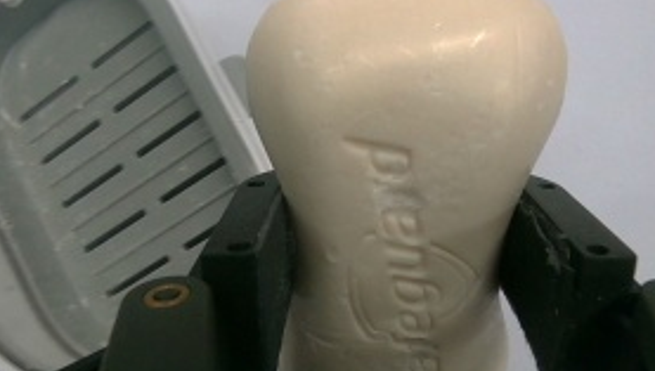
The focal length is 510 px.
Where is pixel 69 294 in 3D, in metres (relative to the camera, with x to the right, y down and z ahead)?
(-0.081, 0.034, 0.164)

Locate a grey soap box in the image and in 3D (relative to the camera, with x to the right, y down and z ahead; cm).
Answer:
(65,178), at (-8.3, -0.2, 16.8)

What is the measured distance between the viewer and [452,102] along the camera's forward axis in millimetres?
78

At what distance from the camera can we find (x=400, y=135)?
8.0 cm

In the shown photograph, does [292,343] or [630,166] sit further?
[630,166]

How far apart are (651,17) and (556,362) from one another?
0.610ft

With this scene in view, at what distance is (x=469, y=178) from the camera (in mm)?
83

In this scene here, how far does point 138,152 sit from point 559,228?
12.7 cm

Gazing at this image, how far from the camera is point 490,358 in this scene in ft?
0.323

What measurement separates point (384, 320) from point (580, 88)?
0.503 ft

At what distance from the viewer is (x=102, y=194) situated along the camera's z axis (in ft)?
0.539

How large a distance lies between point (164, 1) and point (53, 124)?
5.7cm

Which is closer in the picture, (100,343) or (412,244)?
(412,244)

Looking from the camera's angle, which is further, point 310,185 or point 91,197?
point 91,197

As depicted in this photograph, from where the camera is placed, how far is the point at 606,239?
0.075m

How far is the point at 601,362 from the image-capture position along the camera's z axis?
75 millimetres

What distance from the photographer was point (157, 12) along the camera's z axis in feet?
0.489

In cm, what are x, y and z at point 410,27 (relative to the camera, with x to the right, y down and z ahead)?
(1.3, -2.4, 7.9)
